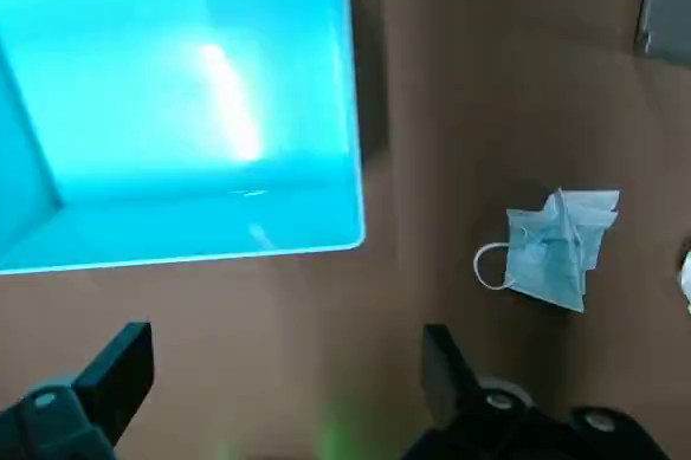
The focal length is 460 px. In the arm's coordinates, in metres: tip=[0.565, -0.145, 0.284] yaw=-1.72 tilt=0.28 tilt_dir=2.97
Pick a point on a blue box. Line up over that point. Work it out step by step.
Blue box: at (144, 104)
Spot straight below the gripper: (312, 113)
Gap right in the picture ≈ -0.153 m
Gap up in the picture ≈ 0.008 m
Picture right, in the arm's axes = (cos(yaw), sin(yaw)) = (cos(-1.72), sin(-1.72)) = (-0.149, -0.989)
Picture up, in the arm's axes = (-sin(yaw), cos(yaw)) = (0.989, -0.149)
Move = gap right × picture right + gap up × picture up = -0.153 × (-0.149, -0.989) + 0.008 × (0.989, -0.149) = (0.031, 0.150) m
Goal = tip + move = (0.565, -0.145) + (0.031, 0.150) = (0.596, 0.005) m
Distance to move = √(0.031² + 0.150²) = 0.153 m
Already lined up (within 0.02 m)? 0.153 ≥ 0.02, so no
